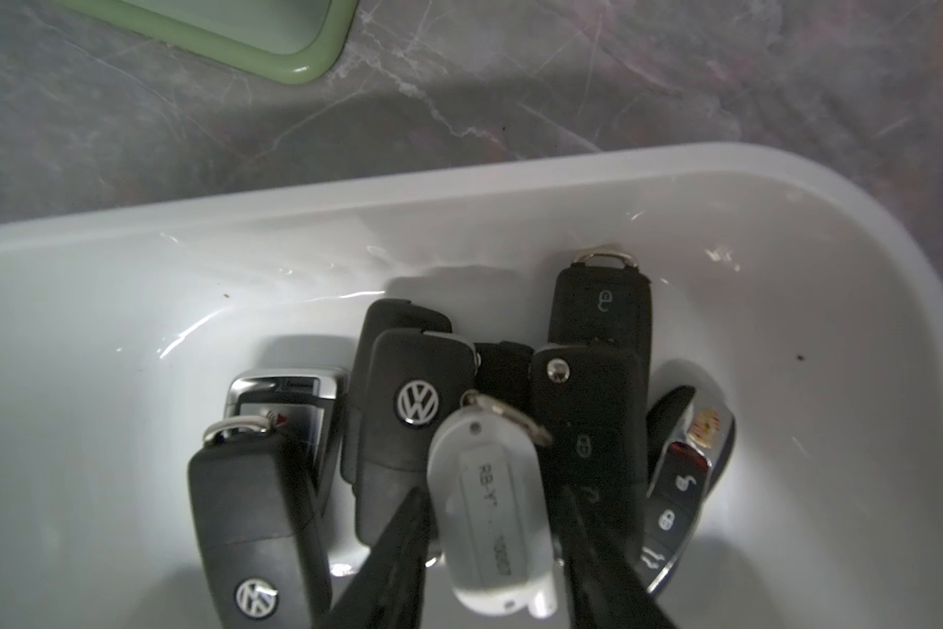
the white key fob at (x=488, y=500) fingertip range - 0.6in
